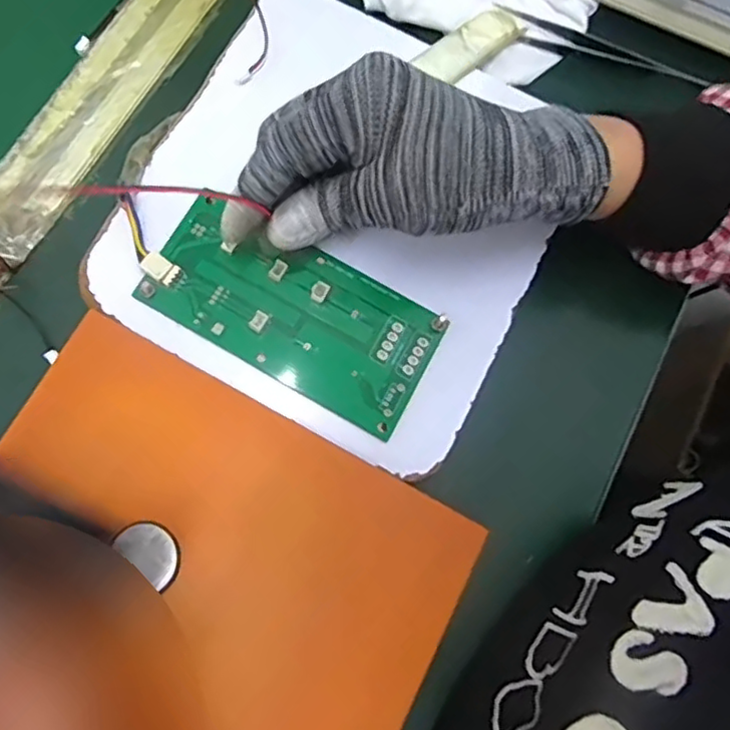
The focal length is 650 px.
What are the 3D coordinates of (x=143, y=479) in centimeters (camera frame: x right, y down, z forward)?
(-9.6, 4.8, 27.1)

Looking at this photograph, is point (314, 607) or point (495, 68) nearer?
point (314, 607)

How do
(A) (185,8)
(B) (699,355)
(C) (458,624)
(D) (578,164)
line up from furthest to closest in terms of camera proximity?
1. (B) (699,355)
2. (A) (185,8)
3. (C) (458,624)
4. (D) (578,164)

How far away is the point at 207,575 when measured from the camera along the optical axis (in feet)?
0.877

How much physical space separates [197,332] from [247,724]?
0.161 meters

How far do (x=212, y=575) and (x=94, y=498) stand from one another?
0.058 m

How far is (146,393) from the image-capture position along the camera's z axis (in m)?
0.283

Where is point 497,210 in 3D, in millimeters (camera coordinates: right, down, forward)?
(50, -62, 261)

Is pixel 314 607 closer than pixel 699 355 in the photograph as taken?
Yes

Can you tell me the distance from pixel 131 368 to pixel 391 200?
0.137 meters

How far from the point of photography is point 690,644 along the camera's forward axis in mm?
225

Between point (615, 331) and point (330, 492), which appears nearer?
point (330, 492)

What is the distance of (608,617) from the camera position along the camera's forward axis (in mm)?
248

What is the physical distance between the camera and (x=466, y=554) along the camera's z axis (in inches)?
11.22

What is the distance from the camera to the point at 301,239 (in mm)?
278

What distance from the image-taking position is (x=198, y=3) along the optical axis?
13.92 inches

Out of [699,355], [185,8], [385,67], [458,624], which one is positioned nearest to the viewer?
[385,67]

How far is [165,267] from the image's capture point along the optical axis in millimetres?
291

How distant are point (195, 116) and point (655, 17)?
0.255 metres

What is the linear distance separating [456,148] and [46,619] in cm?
20.8

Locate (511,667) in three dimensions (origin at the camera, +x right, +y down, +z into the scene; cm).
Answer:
(5.5, 11.8, 27.5)

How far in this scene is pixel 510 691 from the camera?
0.870 ft

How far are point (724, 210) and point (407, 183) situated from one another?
0.461 ft
